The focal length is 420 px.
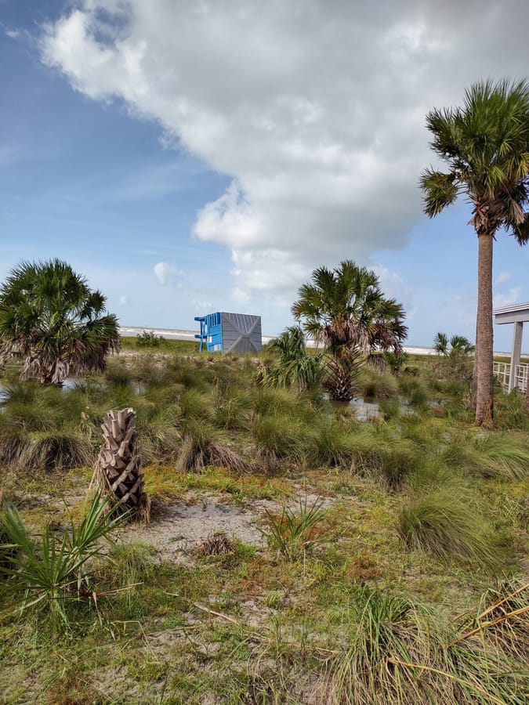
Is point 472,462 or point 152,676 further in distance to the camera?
point 472,462

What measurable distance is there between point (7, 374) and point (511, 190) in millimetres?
15167

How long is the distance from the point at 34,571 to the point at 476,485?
5541mm

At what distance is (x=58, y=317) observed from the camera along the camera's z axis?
10.4m

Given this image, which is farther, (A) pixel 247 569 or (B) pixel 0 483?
(B) pixel 0 483

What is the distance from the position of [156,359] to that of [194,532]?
16140 millimetres

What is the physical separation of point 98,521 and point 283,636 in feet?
8.41

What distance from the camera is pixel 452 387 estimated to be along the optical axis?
17.5 meters

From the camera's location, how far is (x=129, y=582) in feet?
10.3

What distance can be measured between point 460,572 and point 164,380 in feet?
35.6

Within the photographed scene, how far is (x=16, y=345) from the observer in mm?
10344

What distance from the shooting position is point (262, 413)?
361 inches

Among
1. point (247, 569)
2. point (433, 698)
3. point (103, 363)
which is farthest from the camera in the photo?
point (103, 363)

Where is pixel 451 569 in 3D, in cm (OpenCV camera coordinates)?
(169, 196, 378)

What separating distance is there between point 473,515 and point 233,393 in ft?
24.1

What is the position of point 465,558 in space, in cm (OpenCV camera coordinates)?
(185, 189, 386)

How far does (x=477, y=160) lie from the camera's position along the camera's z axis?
1052 cm

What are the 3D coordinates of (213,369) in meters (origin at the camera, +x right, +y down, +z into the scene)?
(-2.08, 0.69, 17.17)

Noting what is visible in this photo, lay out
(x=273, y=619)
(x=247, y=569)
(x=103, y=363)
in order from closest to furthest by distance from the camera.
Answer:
(x=273, y=619), (x=247, y=569), (x=103, y=363)

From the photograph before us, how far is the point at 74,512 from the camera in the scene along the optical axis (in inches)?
183

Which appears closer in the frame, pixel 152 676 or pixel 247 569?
pixel 152 676

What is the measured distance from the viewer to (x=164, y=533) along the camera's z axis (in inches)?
169

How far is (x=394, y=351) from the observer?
1420 cm
